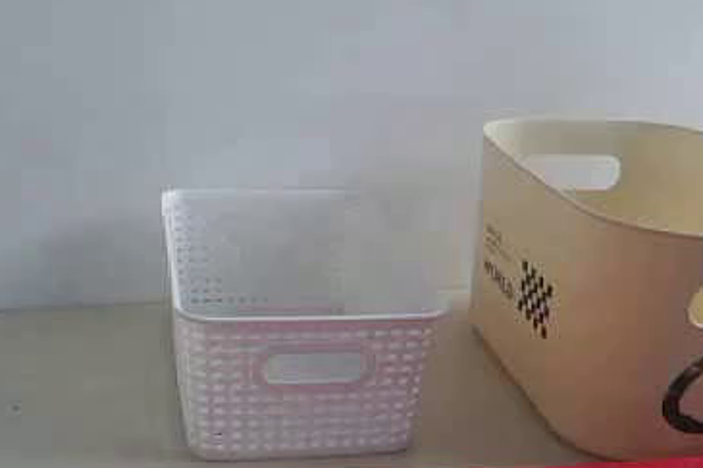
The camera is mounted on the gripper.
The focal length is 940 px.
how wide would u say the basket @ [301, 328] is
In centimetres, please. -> That'd be about 13.3 centimetres.
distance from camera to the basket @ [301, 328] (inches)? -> 18.7 inches.
